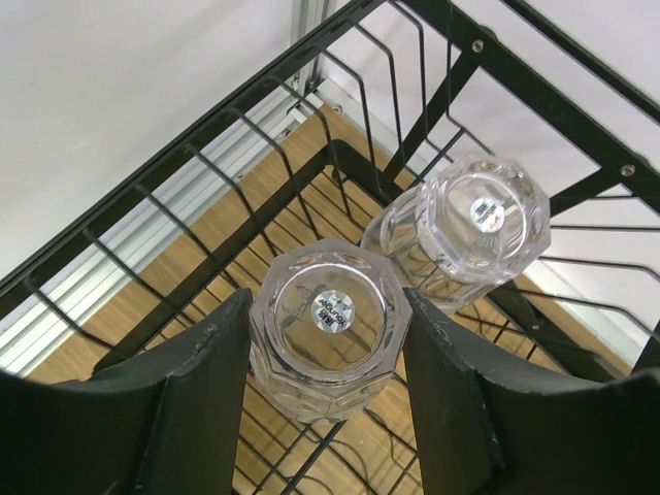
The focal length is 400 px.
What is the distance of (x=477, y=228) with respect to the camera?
14.9 centimetres

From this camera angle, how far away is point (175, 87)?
330 mm

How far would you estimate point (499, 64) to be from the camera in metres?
0.199

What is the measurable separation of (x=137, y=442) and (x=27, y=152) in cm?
27.9

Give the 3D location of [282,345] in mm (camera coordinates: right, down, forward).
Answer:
(-16, 30, 126)

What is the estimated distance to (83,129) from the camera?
0.931ft

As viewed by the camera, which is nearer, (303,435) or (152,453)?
(152,453)

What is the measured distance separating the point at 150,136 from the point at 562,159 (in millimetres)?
358

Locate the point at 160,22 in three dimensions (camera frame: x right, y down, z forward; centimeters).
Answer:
(-11.6, -15.3, 26.8)

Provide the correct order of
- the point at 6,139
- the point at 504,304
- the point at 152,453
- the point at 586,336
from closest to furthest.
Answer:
1. the point at 152,453
2. the point at 6,139
3. the point at 504,304
4. the point at 586,336

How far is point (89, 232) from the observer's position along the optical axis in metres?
0.135

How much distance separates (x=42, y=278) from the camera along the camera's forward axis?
5.36 inches

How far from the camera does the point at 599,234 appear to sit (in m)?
0.371

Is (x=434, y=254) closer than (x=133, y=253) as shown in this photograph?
Yes

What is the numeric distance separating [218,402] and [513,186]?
0.126m

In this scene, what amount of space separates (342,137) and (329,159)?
0.173ft

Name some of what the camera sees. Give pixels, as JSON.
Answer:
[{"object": "upside-down clear glass cup", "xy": [330, 340]}]

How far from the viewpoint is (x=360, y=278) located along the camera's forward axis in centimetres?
12.9
